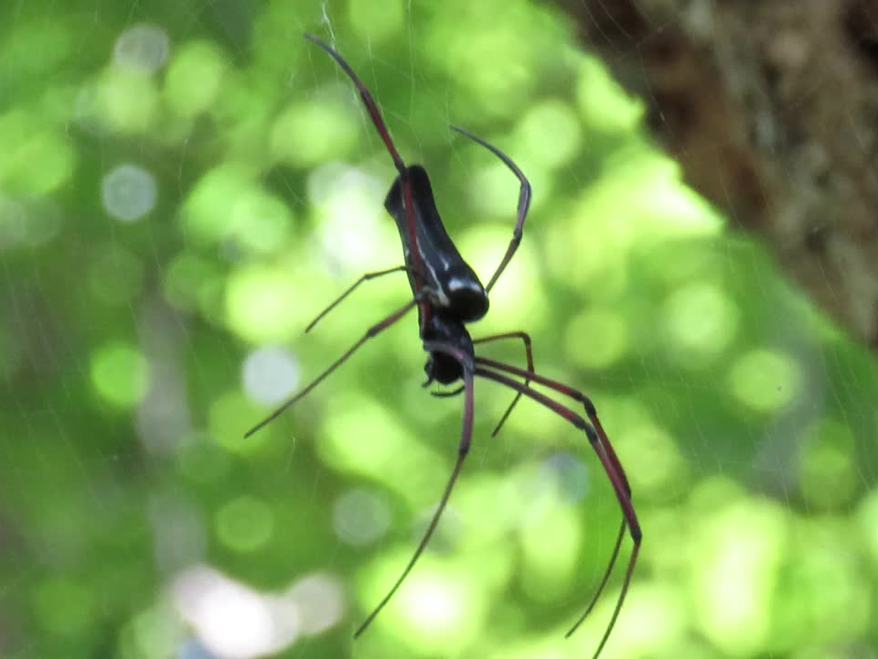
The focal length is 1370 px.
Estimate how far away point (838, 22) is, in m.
0.233
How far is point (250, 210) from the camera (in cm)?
28.8
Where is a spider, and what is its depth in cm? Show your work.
Pixel: (456, 349)
Edges: (306, 34), (606, 639)
Size in pixels = √((606 - 306)² + (639 - 34)²) = 675 px
Physical size ≈ 10.5 cm
Distance = focal length × physical size / size in pixels = 1370 × 10.5 / 675 = 21.3 cm
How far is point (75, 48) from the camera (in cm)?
29.5
